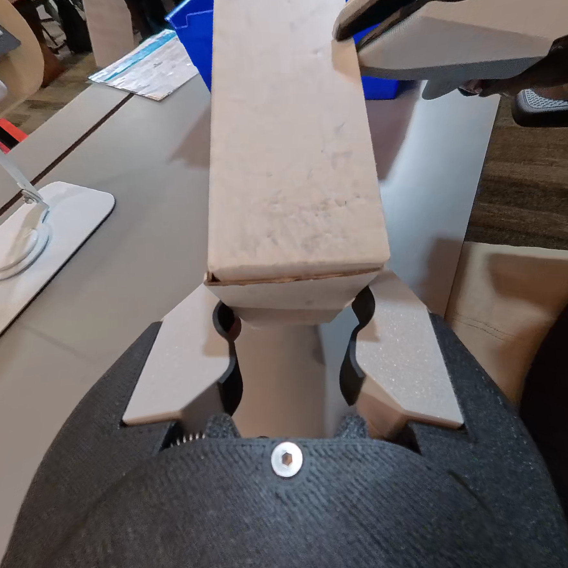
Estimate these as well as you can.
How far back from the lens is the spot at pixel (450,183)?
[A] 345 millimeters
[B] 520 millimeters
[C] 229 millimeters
[C]
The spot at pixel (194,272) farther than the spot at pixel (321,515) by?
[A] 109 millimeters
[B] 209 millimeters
[B]
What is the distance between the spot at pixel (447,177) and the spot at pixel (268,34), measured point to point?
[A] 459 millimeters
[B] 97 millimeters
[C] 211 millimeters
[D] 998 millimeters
[C]
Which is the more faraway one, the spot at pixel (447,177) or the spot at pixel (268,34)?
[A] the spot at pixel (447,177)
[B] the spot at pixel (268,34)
[A]
